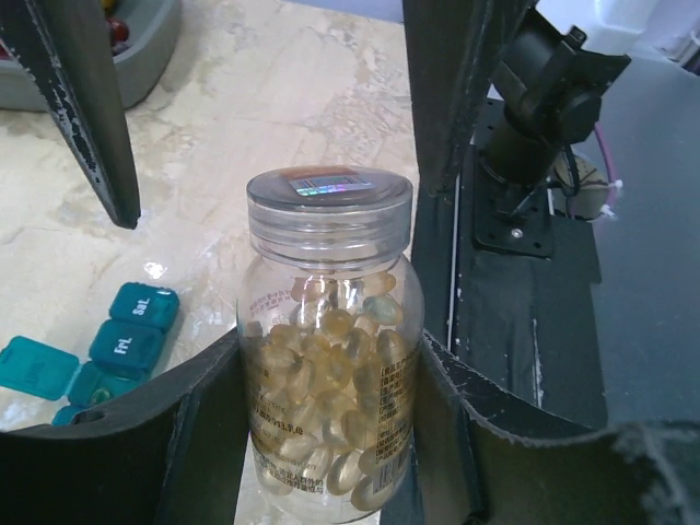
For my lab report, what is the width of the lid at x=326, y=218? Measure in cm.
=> 3.7 cm
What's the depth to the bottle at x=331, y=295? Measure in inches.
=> 3.8 in
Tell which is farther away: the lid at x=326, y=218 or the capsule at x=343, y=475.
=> the capsule
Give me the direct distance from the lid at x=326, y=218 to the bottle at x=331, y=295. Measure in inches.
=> 0.7 in
